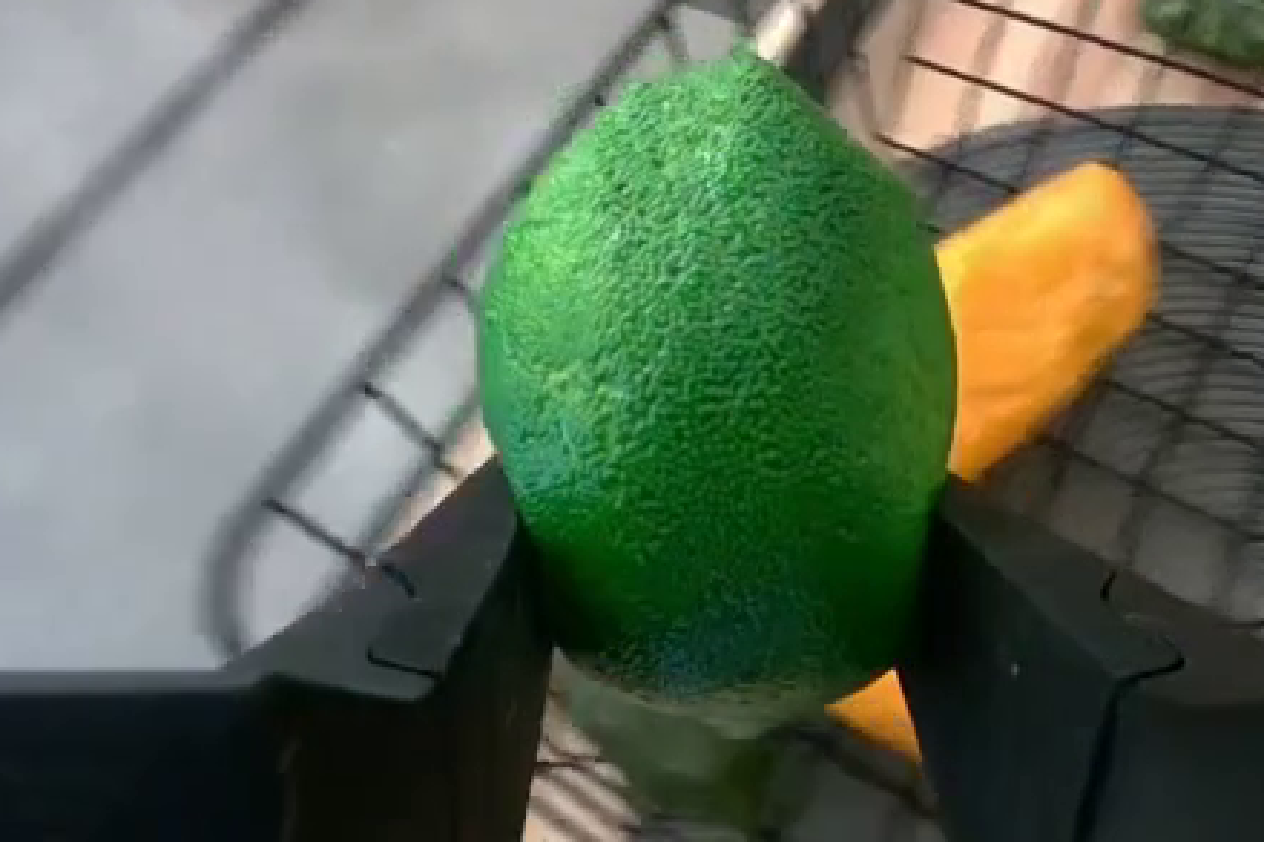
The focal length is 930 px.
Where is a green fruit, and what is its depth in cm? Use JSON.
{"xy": [719, 340], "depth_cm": 7.8}
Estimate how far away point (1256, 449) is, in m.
0.278
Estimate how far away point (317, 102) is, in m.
1.646
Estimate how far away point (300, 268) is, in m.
1.470
